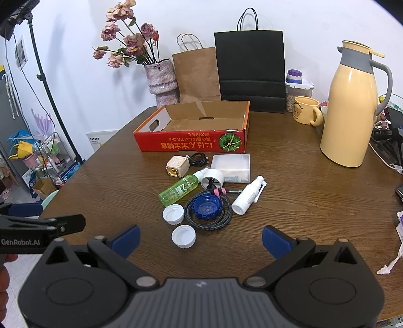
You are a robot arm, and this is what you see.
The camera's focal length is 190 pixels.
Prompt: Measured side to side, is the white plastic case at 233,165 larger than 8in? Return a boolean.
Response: false

